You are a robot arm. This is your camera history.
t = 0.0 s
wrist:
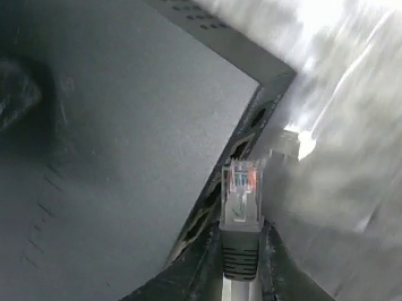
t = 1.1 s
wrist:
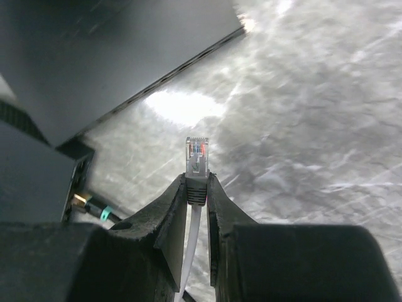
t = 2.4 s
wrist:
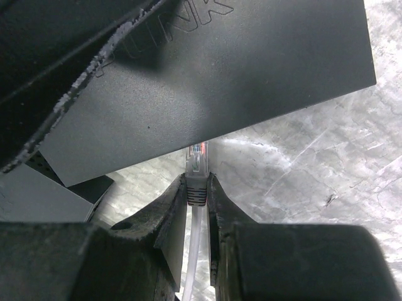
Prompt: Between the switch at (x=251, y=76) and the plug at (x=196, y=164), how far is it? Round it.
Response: 6 cm.

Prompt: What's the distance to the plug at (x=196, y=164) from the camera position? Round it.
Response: 14 cm.

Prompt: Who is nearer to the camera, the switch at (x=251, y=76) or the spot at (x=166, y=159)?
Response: The switch at (x=251, y=76).

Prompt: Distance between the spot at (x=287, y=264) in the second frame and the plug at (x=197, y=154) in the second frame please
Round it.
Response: 11 cm.

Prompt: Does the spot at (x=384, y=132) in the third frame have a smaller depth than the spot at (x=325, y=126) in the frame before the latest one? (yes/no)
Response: Yes.

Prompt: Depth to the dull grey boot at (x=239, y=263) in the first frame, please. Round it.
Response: 14 cm.

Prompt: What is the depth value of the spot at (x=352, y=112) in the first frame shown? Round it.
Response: 12 cm.

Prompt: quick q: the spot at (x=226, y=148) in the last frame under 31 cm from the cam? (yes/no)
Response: Yes.

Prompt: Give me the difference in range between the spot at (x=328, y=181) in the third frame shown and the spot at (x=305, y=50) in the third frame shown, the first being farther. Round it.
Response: 5 cm.

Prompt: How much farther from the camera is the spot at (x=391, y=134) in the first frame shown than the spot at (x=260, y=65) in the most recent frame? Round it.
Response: 2 cm.

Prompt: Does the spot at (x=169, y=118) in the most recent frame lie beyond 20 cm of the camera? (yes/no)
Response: No.

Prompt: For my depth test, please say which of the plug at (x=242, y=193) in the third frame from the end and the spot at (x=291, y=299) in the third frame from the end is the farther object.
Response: The plug at (x=242, y=193) in the third frame from the end.

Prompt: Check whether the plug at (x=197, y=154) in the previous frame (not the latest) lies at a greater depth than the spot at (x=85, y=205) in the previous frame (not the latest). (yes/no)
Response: No.

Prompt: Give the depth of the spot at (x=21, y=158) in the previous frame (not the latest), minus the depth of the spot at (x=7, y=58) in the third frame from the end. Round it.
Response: 4 cm.

